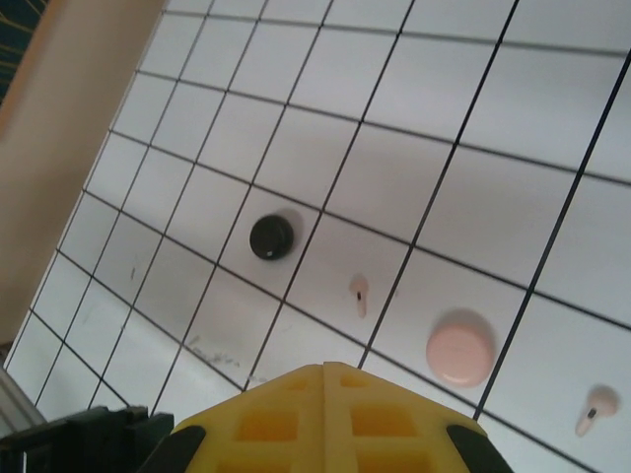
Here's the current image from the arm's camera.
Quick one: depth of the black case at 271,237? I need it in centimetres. 39.8 cm
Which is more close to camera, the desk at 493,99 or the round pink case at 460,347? the round pink case
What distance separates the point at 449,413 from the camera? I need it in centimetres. 6.7 cm
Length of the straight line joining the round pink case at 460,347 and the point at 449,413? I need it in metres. 0.251 m
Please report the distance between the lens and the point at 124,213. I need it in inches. 21.2 in
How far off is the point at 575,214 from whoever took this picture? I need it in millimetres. 297 mm
